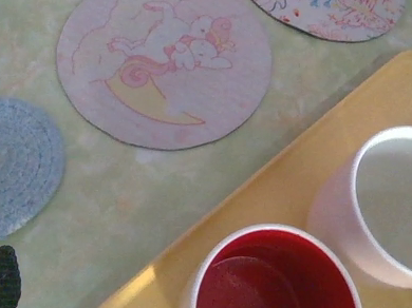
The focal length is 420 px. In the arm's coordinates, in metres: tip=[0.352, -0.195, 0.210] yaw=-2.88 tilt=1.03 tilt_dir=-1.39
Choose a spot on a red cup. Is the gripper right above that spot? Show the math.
Red cup: pixel (275, 305)
Spot straight below the gripper: (184, 296)
Error right in the picture: about 0.061 m
Error up in the picture: about 0.003 m
Picture right, in the arm's axes = (cos(yaw), sin(yaw)) = (cos(-2.88), sin(-2.88)) = (-0.966, -0.259)
Picture up, in the arm's axes = (-sin(yaw), cos(yaw)) = (0.259, -0.966)
Move = error right * picture right + error up * picture up = 0.061 * (-0.966, -0.259) + 0.003 * (0.259, -0.966) = (-0.058, -0.019) m
Goal = tip + move = (0.352, -0.195) + (-0.058, -0.019) = (0.294, -0.214) m
Length of the move = sqrt((-0.058)^2 + (-0.019)^2) = 0.061 m
Lined up (within 0.02 m)? 0.061 >= 0.02, so no
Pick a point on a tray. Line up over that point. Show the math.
Tray: pixel (297, 178)
Spot straight below the gripper: (184, 296)
Error right in the picture: about 0.085 m
Error up in the picture: about 0.092 m
Picture right, in the arm's axes = (cos(yaw), sin(yaw)) = (cos(-2.88), sin(-2.88)) = (-0.966, -0.259)
Picture up, in the arm's axes = (-sin(yaw), cos(yaw)) = (0.259, -0.966)
Move = error right * picture right + error up * picture up = 0.085 * (-0.966, -0.259) + 0.092 * (0.259, -0.966) = (-0.058, -0.111) m
Goal = tip + move = (0.352, -0.195) + (-0.058, -0.111) = (0.294, -0.306) m
Length of the move = sqrt((-0.058)^2 + (-0.111)^2) = 0.125 m
Lined up to begin with (within 0.02 m)? 0.125 >= 0.02, so no
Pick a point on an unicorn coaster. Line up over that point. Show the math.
Unicorn coaster: pixel (162, 60)
Spot straight below the gripper: (184, 296)
Error right in the picture: about -0.024 m
Error up in the picture: about 0.188 m
Picture right, in the arm's axes = (cos(yaw), sin(yaw)) = (cos(-2.88), sin(-2.88)) = (-0.966, -0.259)
Picture up, in the arm's axes = (-sin(yaw), cos(yaw)) = (0.259, -0.966)
Move = error right * picture right + error up * picture up = -0.024 * (-0.966, -0.259) + 0.188 * (0.259, -0.966) = (0.072, -0.175) m
Goal = tip + move = (0.352, -0.195) + (0.072, -0.175) = (0.424, -0.370) m
Length of the move = sqrt(0.072^2 + (-0.175)^2) = 0.189 m
Lined up to begin with (within 0.02 m)? 0.189 >= 0.02, so no
